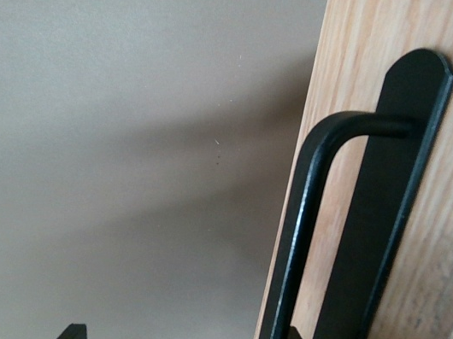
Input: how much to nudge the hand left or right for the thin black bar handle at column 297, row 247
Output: It's 4.4 cm right.
